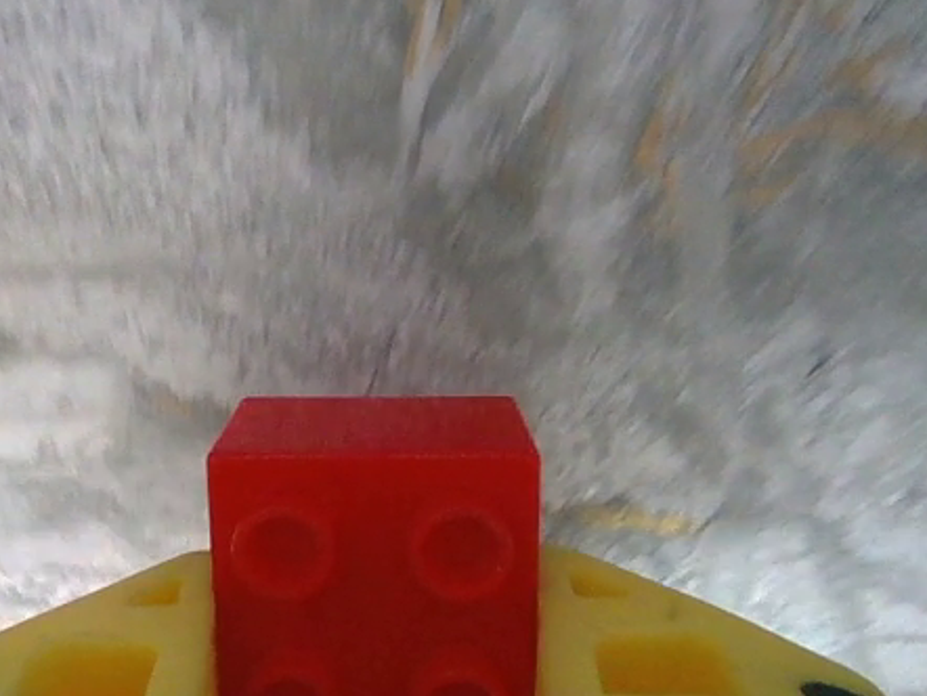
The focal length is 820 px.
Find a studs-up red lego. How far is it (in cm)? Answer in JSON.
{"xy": [376, 516], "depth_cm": 7.7}
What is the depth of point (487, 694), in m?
0.065
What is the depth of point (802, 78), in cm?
10.3
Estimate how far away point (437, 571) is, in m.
0.077
